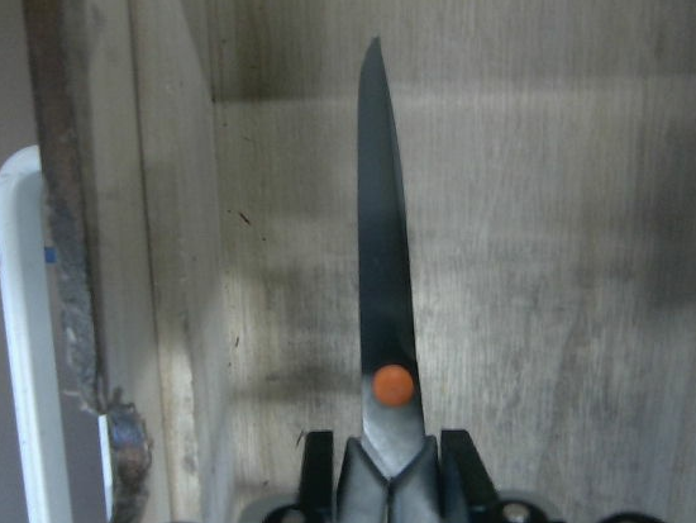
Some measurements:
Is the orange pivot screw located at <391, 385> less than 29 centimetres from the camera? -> Yep.
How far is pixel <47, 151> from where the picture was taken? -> Roughly 13.1 centimetres from the viewpoint.
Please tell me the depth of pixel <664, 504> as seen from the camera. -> Pixel <664, 504> sits about 21.0 centimetres away.
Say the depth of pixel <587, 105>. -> Pixel <587, 105> sits about 18.3 centimetres away.
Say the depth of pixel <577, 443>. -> The camera is 20.7 centimetres from pixel <577, 443>.
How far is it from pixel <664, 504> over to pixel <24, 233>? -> Roughly 23.1 centimetres.
